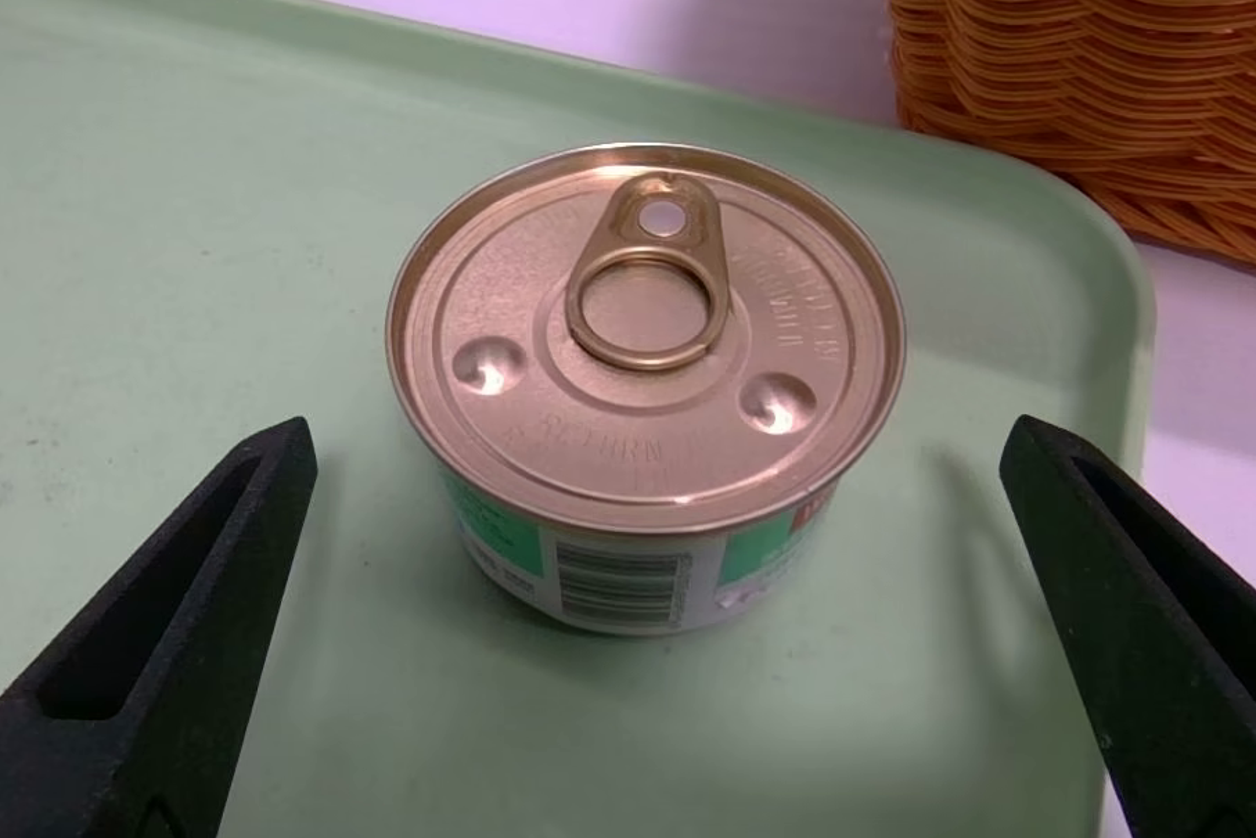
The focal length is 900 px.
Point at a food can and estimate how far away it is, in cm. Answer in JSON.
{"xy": [647, 315], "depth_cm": 12.0}
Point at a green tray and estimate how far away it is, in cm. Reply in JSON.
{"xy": [63, 197], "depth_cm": 19.1}
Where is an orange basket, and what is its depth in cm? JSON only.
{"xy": [1238, 103], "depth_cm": 13.7}
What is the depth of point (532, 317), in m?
0.120
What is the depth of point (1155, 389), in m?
0.158
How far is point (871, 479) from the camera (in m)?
0.148
